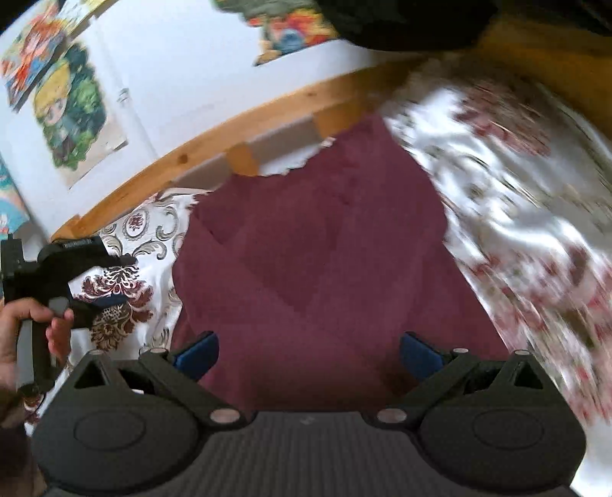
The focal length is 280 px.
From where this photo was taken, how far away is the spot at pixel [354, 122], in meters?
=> 0.516m
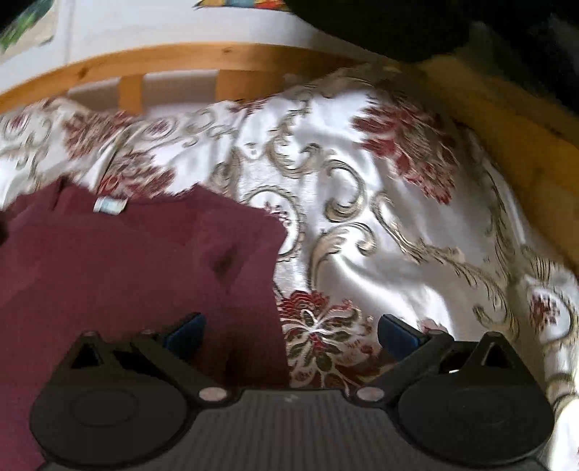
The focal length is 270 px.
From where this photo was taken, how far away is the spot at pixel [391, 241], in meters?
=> 0.216m
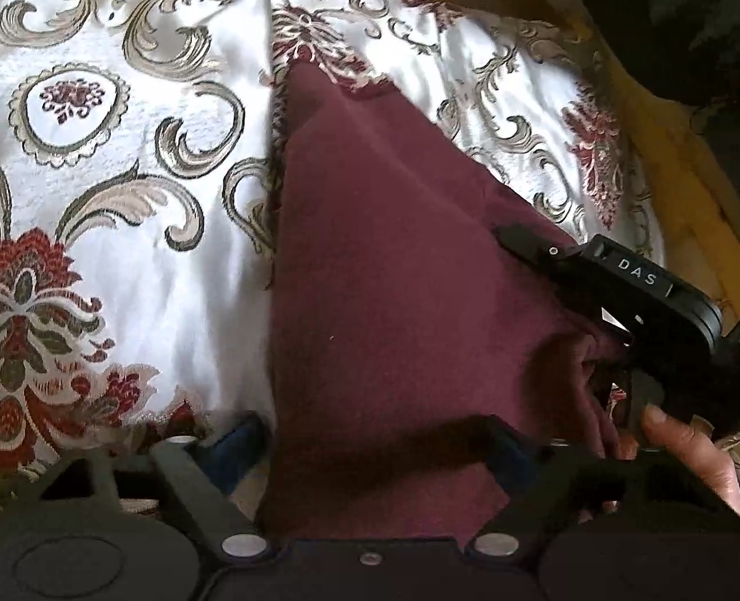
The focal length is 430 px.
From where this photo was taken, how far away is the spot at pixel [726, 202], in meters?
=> 0.401m
